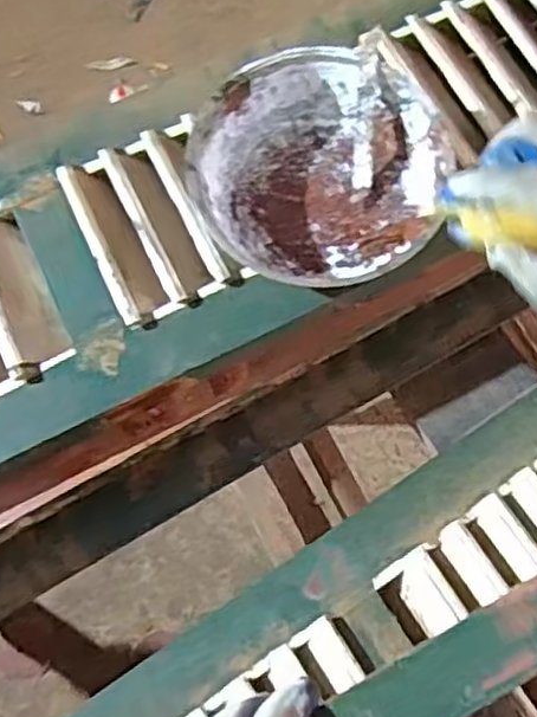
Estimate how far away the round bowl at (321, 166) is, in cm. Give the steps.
Edge pixels: (186, 166), (457, 166)
Physical size: about 23.1 cm
Size in the image = 457 - 186 = 271 px
Focal length: about 780 px
Distance = focal length * physical size / size in the image = 780 * 23.1 / 271 = 66.5 cm
